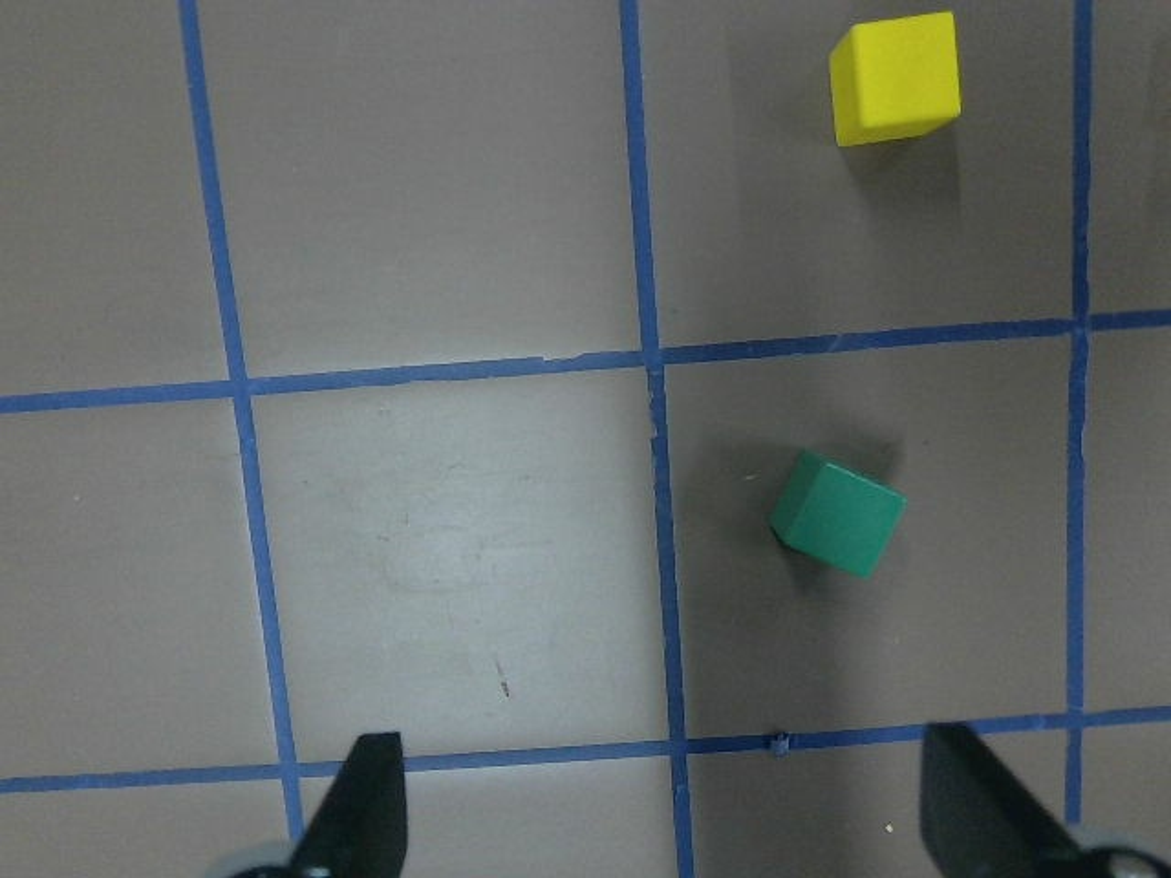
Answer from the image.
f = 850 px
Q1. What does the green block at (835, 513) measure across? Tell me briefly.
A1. Close to 59 millimetres.

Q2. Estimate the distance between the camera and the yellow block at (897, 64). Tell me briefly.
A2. 416 millimetres, roughly.

